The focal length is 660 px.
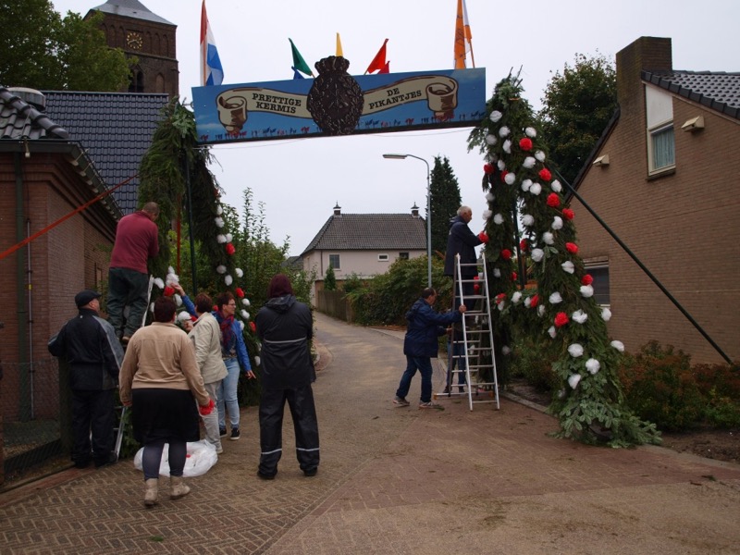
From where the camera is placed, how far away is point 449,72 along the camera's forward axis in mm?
9711

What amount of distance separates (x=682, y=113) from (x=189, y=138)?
10171 millimetres

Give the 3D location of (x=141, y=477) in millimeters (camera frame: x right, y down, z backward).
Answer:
(-2290, 2003, -6637)

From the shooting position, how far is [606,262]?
17422 mm

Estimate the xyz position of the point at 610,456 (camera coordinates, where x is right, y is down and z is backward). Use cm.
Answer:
(257, 191, -709)

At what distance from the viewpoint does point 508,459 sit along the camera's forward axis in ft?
23.2

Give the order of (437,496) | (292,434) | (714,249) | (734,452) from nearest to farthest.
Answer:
(437,496) < (734,452) < (292,434) < (714,249)

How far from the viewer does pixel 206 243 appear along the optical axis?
1062 centimetres

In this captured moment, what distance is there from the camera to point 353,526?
512 cm

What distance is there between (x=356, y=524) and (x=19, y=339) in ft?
19.1

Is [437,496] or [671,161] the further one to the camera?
[671,161]

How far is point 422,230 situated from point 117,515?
60.9 m

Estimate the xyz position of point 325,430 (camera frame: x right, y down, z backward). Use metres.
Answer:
(-0.60, 2.04, -8.85)

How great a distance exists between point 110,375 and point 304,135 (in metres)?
4.61

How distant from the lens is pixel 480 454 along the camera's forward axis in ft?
24.0

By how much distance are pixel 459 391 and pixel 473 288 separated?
1937mm

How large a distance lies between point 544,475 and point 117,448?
4.53 metres

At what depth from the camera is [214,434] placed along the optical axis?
7258mm

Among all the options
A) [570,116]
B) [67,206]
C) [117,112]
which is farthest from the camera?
[570,116]

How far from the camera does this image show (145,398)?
18.8 feet

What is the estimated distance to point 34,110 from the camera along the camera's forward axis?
9.10 meters

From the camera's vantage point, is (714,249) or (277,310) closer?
(277,310)

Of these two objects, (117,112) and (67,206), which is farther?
(117,112)
